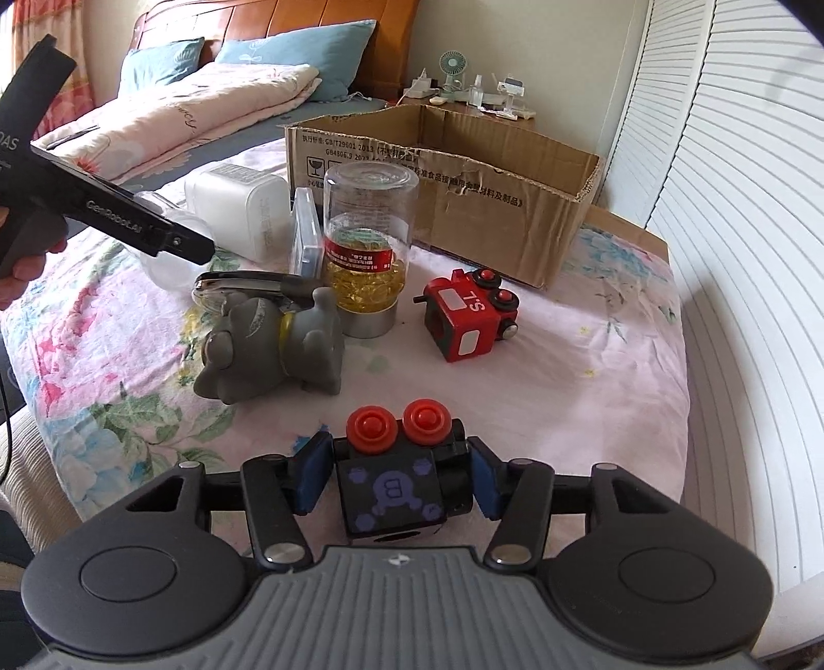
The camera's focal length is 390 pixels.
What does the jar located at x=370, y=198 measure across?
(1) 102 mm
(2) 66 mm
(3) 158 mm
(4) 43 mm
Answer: 4
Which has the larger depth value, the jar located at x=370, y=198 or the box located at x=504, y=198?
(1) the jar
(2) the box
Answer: 2
